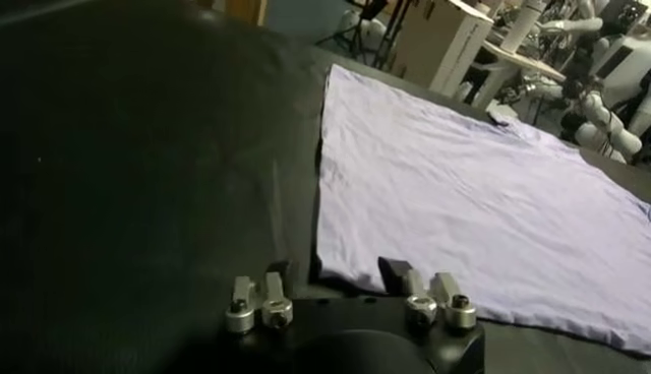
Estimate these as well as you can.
how much behind pixel column 54, row 28 is pixel column 629, row 44
Options: 132.9 cm | 191.7 cm
Answer: 132.9 cm
Who's closer to the camera, pixel column 318, row 234 or pixel column 97, row 261?
Options: pixel column 318, row 234 | pixel column 97, row 261
Answer: pixel column 97, row 261
What's the z-distance of pixel column 261, row 148 from the camera?
Options: 15.1 cm | 32.5 cm
Answer: 32.5 cm
camera to pixel column 492, row 325 distance pls
Options: 91.5 cm | 174.6 cm | 25.1 cm | 47.9 cm
Answer: 25.1 cm
